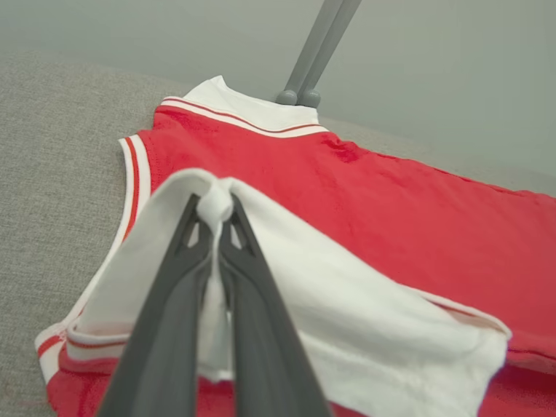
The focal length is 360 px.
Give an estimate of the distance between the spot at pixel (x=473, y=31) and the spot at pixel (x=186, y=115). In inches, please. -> 24.3 inches
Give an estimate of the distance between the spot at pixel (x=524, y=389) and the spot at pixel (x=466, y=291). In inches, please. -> 2.3 inches
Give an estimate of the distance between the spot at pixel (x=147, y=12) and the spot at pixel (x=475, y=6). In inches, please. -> 21.3 inches
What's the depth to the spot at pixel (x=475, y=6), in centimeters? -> 63.2 centimeters
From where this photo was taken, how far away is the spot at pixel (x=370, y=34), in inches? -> 24.8 inches
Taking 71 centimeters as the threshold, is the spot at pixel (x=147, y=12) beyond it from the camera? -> No
